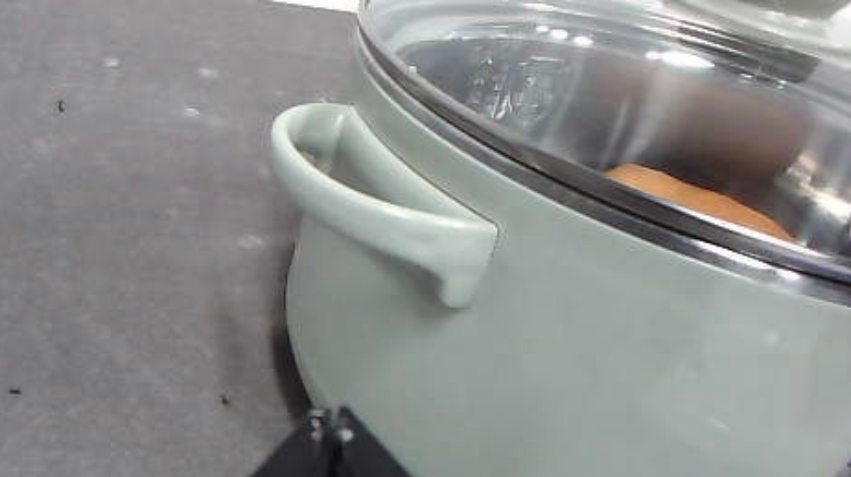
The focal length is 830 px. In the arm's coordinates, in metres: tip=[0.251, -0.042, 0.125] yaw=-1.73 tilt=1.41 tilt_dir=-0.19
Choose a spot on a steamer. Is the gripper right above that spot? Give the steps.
Steamer: at (594, 376)
Spot straight below the gripper: below the picture
Offset right in the picture ≈ 0.063 m
Offset up in the picture ≈ 0.048 m
Picture right, in the arm's axes = (cos(yaw), sin(yaw)) = (cos(-1.73), sin(-1.73)) = (-0.159, -0.987)
Picture up, in the arm's axes = (-sin(yaw), cos(yaw)) = (0.987, -0.159)
Move = offset right × picture right + offset up × picture up = 0.063 × (-0.159, -0.987) + 0.048 × (0.987, -0.159) = (0.037, -0.070) m
Target = tip + move = (0.251, -0.042) + (0.037, -0.070) = (0.288, -0.112) m
Distance to move = √(0.037² + (-0.070)²) = 0.079 m
Lined up (within 0.02 m)? 0.079 ≥ 0.02, so no
